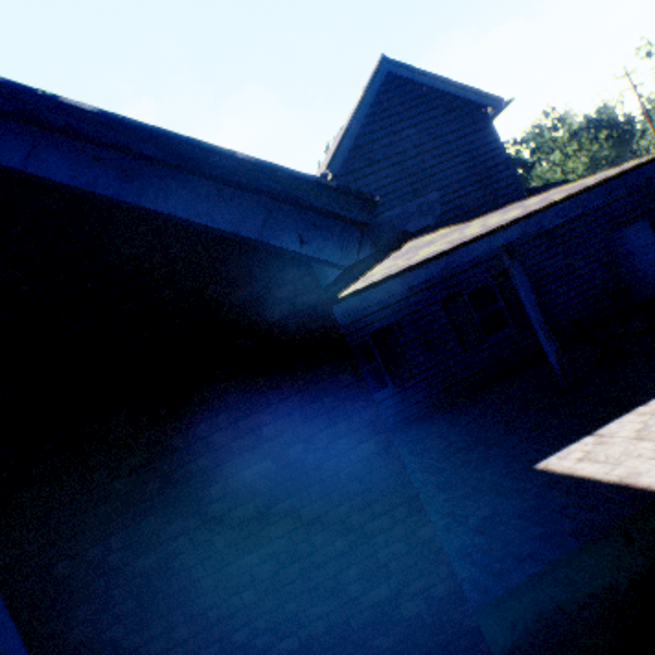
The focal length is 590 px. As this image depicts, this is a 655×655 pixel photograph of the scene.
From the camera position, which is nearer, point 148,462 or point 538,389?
point 148,462

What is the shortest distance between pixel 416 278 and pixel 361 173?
21.2 feet

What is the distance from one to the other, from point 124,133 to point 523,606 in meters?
5.00

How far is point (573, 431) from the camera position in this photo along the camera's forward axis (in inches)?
356

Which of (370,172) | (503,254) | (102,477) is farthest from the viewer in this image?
(370,172)

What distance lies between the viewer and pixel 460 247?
36.5 ft

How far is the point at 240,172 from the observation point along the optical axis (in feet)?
8.59

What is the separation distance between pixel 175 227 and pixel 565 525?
523 cm

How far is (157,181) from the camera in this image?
8.60 ft

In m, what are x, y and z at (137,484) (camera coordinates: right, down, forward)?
(-0.96, 0.80, 2.93)

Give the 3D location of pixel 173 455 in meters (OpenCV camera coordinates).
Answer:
(-0.79, 0.66, 2.98)

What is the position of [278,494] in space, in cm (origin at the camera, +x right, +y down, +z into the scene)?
(-26, 88, 307)

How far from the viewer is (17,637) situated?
2709mm

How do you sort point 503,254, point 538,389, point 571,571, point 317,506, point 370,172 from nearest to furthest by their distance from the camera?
point 317,506 → point 571,571 → point 503,254 → point 538,389 → point 370,172

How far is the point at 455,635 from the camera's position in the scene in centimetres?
317

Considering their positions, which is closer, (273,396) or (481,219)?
(273,396)

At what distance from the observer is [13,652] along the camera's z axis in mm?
2697

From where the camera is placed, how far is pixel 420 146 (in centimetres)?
1687

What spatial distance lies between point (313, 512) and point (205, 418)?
2.50 ft

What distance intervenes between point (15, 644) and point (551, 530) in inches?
207

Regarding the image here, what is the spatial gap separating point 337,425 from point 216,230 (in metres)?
1.23

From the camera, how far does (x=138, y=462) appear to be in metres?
2.94
